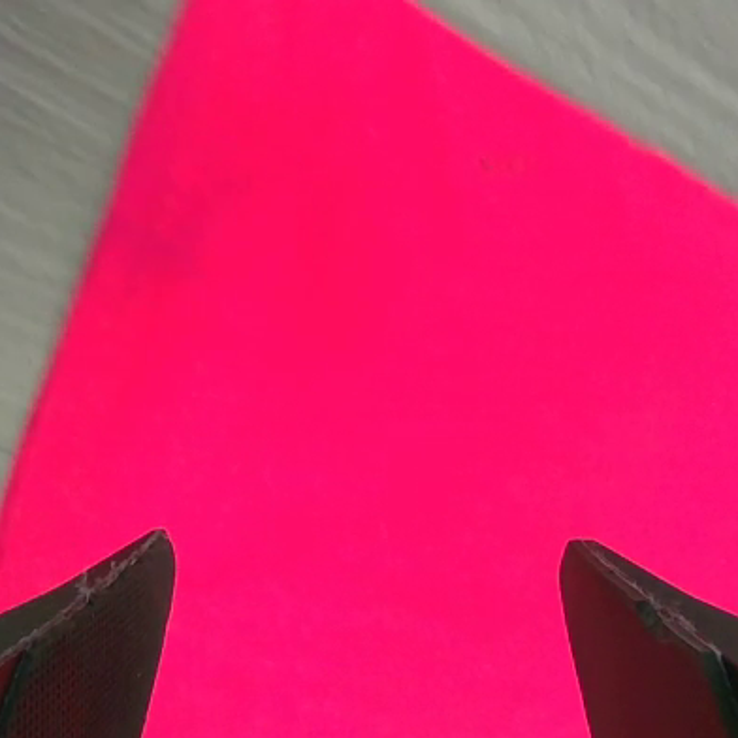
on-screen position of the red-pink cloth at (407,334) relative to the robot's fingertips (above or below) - above
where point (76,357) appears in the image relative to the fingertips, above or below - above
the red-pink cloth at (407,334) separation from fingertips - 13 centimeters
